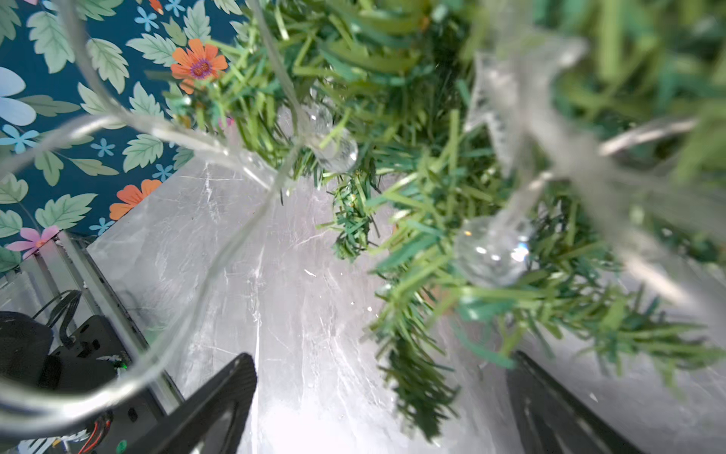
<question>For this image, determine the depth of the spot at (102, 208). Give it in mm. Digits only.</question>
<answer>467</answer>
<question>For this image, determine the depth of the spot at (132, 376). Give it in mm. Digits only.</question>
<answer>282</answer>
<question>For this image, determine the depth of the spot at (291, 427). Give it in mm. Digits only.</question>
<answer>243</answer>
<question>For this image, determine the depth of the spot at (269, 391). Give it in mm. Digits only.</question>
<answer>262</answer>
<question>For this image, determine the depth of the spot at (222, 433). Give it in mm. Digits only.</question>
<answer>82</answer>
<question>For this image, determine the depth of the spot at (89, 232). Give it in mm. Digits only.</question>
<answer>463</answer>
